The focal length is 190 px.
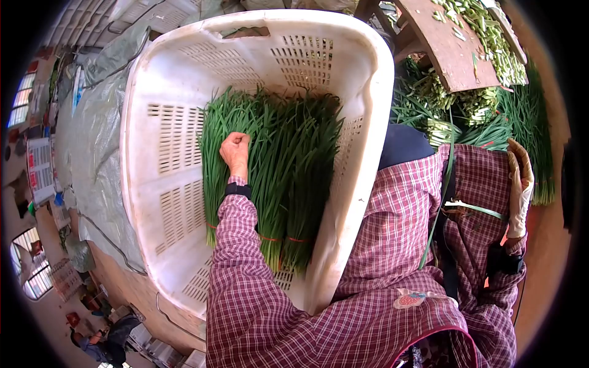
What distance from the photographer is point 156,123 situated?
0.343 m

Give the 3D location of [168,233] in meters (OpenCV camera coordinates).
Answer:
(-0.356, 0.141, 0.460)

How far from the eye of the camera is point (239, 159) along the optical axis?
1.406 ft

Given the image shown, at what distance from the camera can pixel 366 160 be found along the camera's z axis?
21.4cm

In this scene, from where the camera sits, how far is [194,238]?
0.584 metres

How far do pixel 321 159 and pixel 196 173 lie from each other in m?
0.398

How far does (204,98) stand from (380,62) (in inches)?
19.15

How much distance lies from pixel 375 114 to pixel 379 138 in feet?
0.098

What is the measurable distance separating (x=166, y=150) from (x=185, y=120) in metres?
0.102

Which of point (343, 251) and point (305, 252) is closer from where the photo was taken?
point (343, 251)

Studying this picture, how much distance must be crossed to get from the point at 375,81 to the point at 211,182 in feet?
1.710

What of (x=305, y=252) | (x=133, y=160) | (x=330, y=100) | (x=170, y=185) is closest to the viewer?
(x=133, y=160)

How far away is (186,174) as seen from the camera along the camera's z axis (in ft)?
1.668

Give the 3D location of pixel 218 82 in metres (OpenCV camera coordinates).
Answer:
(-0.221, -0.323, 0.493)

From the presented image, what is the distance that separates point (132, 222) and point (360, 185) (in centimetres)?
50.0

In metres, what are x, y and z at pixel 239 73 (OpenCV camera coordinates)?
(-0.134, -0.306, 0.431)

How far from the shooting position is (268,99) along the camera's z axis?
53.5 centimetres

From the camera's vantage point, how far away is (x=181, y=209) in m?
0.506

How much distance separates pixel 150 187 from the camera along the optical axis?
365 millimetres

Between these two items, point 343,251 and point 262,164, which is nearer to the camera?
point 343,251

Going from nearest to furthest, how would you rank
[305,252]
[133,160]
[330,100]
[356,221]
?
[356,221], [133,160], [330,100], [305,252]

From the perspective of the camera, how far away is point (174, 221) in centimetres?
48.1
